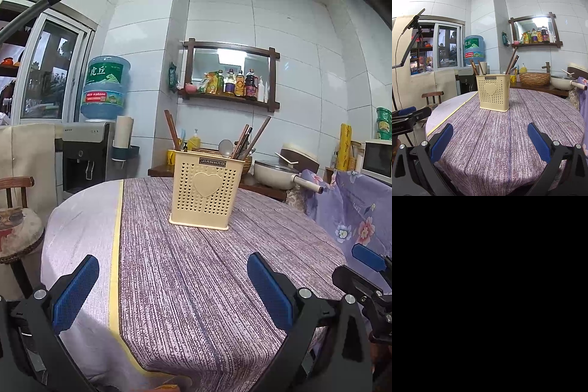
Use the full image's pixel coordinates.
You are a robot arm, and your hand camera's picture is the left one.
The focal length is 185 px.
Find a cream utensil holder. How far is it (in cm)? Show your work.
Position in the image: (205, 193)
Endpoints: (201, 227), (210, 153)
Size in pixels = √((210 − 201)² + (227 − 153)²) = 75 px
Real size ≈ 15.6 cm
Depth = focal length × real size ÷ size in pixels = 185 × 15.6 ÷ 75 = 38.5 cm
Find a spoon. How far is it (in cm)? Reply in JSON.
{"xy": [225, 148], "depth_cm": 39.4}
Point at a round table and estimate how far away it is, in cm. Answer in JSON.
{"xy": [278, 241], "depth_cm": 35.9}
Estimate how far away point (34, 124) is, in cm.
69.5
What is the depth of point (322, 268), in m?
0.258
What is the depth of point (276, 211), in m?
0.554
